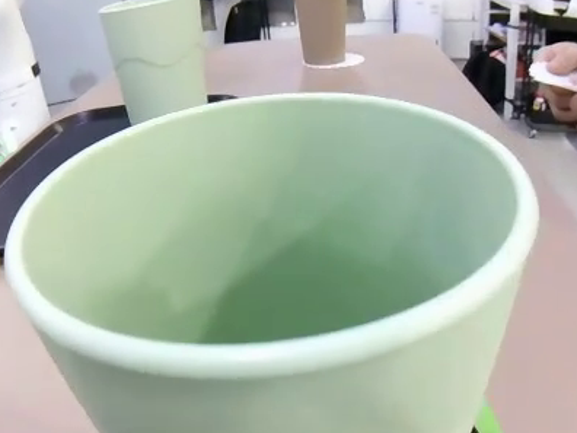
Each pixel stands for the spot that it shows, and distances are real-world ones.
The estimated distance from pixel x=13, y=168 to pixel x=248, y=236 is 523 mm.
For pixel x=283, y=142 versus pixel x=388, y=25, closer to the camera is pixel x=283, y=142.
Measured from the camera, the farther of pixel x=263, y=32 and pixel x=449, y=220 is pixel x=263, y=32.
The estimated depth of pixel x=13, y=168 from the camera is 546 mm.
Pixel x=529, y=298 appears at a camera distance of 289 mm.
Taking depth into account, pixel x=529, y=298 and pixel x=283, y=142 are 233 mm apart.
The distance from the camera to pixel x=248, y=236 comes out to 124 mm.
